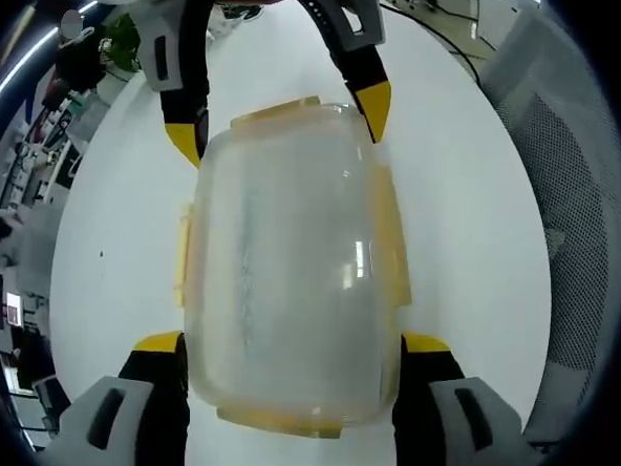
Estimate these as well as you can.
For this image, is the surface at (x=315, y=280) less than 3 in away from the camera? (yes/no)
no
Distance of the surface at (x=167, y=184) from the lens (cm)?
Approximately 25.0 cm.
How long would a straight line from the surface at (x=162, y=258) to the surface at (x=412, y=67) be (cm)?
~38.5 cm
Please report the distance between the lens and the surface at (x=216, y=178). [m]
Somewhere near 0.149 m.
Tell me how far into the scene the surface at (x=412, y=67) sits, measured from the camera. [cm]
Around 20.1 cm.
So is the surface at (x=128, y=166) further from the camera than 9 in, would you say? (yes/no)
yes
